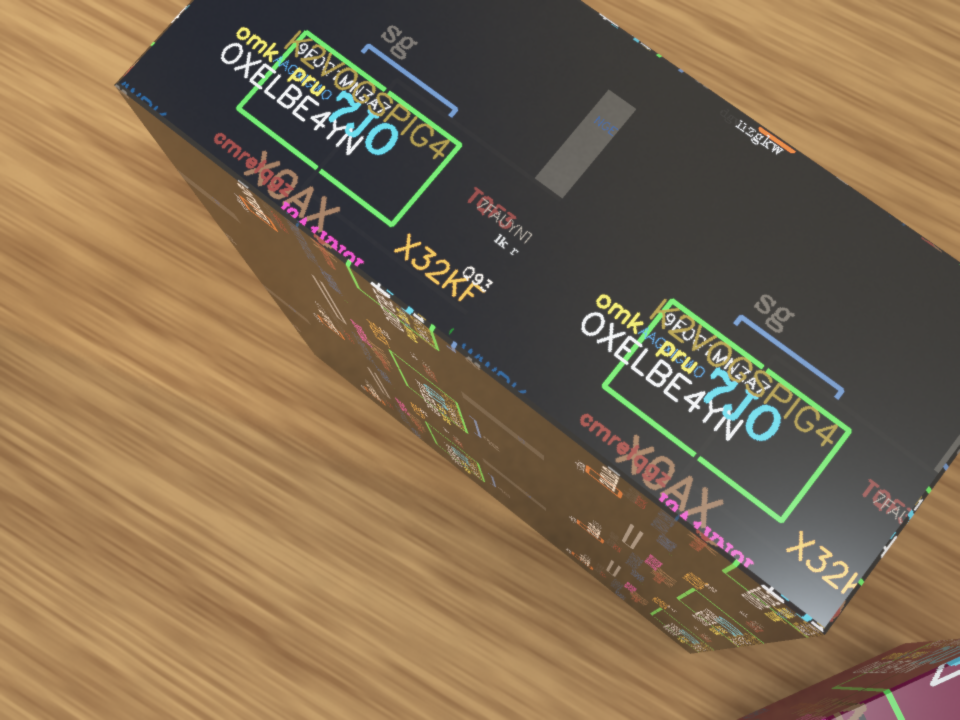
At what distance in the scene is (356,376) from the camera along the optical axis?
378mm

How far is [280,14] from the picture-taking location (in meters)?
0.226

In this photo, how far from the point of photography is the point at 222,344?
1.379 ft

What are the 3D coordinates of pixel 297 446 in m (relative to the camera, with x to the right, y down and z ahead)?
(-0.059, 0.028, 0.411)

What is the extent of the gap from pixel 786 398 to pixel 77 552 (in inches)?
10.77

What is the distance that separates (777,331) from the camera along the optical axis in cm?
20.8

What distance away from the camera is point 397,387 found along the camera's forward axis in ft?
1.064

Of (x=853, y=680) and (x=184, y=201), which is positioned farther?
(x=184, y=201)

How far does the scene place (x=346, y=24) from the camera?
22.5 centimetres

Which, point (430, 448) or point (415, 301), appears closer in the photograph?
point (415, 301)

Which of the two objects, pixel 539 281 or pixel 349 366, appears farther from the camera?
pixel 349 366

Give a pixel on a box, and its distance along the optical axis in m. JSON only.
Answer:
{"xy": [581, 288], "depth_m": 0.211}

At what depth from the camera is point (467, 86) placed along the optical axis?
22.1 centimetres

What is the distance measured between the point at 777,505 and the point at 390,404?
0.631 feet

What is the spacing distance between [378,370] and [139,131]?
0.170 m

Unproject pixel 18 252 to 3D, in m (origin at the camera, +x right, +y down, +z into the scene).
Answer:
(-0.156, -0.036, 0.432)

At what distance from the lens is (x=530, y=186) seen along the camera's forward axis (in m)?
0.216

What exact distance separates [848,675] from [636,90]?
215 millimetres
